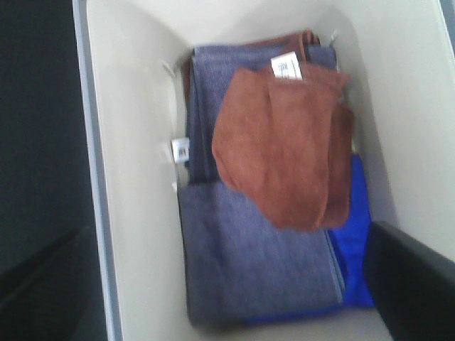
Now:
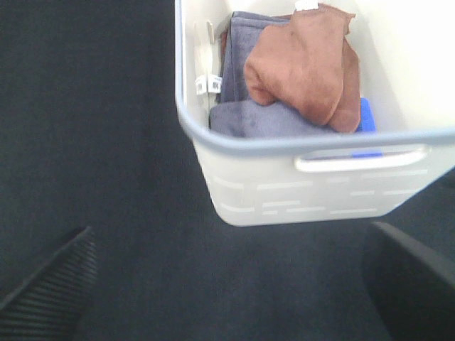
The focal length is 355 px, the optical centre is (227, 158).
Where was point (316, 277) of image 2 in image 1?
out of view
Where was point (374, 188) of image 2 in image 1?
out of view
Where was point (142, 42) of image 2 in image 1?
hidden
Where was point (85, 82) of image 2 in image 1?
[37, 144]
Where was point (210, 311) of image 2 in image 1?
out of view
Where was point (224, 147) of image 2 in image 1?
out of view
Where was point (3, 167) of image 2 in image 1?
out of view
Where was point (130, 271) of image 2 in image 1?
out of view
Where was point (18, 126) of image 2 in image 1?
out of view
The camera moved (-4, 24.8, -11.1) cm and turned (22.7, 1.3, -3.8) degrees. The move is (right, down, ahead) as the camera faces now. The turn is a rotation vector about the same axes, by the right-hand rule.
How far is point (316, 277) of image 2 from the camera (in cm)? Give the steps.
Same point in image 1: out of view, so can't triangulate
Depth by eye ≈ 40.0 cm
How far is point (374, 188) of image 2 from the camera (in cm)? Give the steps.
Same point in image 1: out of view, so can't triangulate
Depth by eye ≈ 32.9 cm
